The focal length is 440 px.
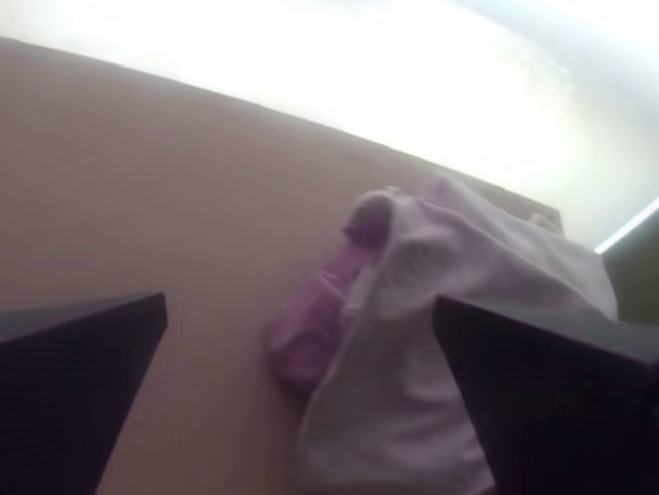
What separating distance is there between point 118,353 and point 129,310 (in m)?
0.010

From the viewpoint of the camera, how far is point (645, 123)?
1.819 ft

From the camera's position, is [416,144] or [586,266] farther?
[416,144]

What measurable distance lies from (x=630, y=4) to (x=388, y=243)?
50.4 centimetres

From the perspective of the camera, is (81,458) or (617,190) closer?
(81,458)

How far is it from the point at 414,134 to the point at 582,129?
28.5cm

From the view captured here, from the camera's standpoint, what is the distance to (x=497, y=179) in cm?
72.0

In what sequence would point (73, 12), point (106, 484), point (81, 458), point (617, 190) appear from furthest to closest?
point (617, 190) > point (73, 12) > point (106, 484) > point (81, 458)

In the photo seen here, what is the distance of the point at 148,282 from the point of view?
1.156 feet

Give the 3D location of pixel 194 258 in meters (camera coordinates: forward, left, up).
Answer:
(0.377, 0.121, -0.012)

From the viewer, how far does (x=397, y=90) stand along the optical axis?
0.610m

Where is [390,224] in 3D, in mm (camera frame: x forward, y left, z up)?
(279, -39, 14)

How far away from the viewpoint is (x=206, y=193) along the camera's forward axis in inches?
16.26

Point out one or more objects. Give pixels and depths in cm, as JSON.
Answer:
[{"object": "grey cloth", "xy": [416, 374], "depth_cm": 26.9}]

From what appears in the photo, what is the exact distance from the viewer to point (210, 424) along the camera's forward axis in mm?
313

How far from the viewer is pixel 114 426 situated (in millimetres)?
79

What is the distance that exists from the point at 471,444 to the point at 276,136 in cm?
37.2

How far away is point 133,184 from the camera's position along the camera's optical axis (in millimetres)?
392
